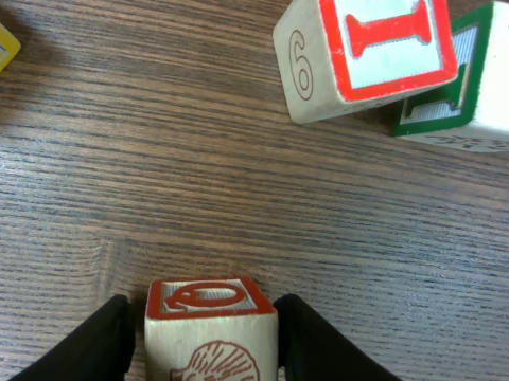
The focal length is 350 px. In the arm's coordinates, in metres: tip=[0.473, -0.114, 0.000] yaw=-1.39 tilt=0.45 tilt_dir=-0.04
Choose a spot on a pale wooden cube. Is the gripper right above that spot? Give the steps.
Pale wooden cube: at (210, 338)
Spot straight below the gripper: (206, 312)
Offset right in the image ≈ -0.001 m
Offset up in the image ≈ 0.001 m
Image right, in the arm's axes = (cos(yaw), sin(yaw)) = (cos(-1.39), sin(-1.39)) = (0.180, -0.984)
Image up, in the arm's axes = (-sin(yaw), cos(yaw)) = (0.984, 0.180)
Move = offset right × image right + offset up × image up = -0.001 × (0.180, -0.984) + 0.001 × (0.984, 0.180) = (0.001, 0.001) m
New position = tip + move = (0.473, -0.114) + (0.001, 0.001) = (0.474, -0.113) m
Distance to move = √(0.001² + 0.001²) = 0.001 m
Lined up (within 0.02 m)? 0.001 < 0.02, so yes
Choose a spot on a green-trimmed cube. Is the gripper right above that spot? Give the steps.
Green-trimmed cube: at (494, 90)
Spot straight below the gripper: (206, 312)
Offset right in the image ≈ 0.065 m
Offset up in the image ≈ 0.057 m
Image right, in the arm's axes = (cos(yaw), sin(yaw)) = (cos(-1.39), sin(-1.39)) = (0.180, -0.984)
Image up, in the arm's axes = (-sin(yaw), cos(yaw)) = (0.984, 0.180)
Move = offset right × image right + offset up × image up = 0.065 × (0.180, -0.984) + 0.057 × (0.984, 0.180) = (0.068, -0.054) m
New position = tip + move = (0.473, -0.114) + (0.068, -0.054) = (0.541, -0.168) m
Distance to move = √(0.068² + (-0.054)²) = 0.087 m
Lined up (within 0.02 m)? 0.087 ≥ 0.02, so no
